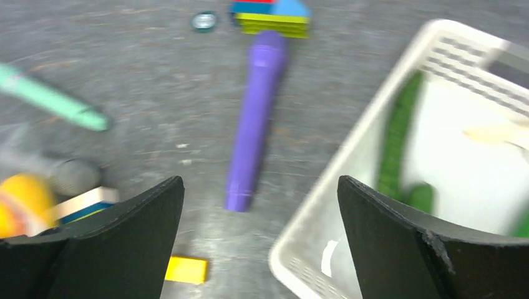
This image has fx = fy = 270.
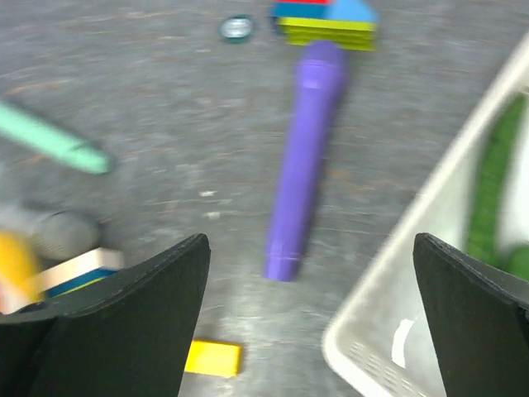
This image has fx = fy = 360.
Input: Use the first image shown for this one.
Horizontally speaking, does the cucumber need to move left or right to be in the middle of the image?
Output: left
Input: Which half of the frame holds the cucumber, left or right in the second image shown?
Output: right
